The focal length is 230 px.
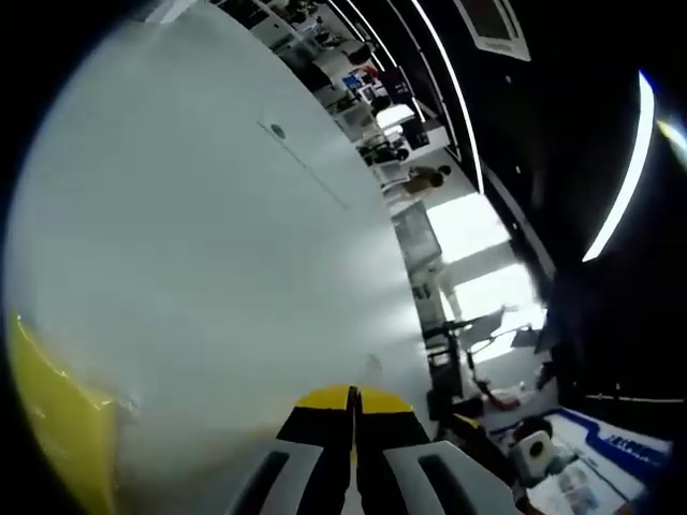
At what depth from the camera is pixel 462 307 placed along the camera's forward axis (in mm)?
3996

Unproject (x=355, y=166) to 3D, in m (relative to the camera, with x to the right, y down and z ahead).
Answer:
(0.003, -0.405, 0.752)

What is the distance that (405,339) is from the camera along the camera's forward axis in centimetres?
56.4

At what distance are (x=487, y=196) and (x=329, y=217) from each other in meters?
5.418

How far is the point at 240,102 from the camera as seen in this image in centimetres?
24.8

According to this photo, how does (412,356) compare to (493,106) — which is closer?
(412,356)

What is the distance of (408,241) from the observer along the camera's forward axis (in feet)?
4.536

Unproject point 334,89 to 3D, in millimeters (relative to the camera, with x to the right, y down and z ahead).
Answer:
(-248, -2275, 2016)

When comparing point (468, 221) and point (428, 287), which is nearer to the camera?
point (428, 287)

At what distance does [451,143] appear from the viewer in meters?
4.876

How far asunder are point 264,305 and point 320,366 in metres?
0.097

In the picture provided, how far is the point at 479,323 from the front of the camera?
763 mm

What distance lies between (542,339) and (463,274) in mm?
3691

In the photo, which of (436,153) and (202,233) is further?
(436,153)

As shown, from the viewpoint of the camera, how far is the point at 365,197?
0.705 metres

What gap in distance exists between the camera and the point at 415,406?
472 millimetres

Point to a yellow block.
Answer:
(54, 429)
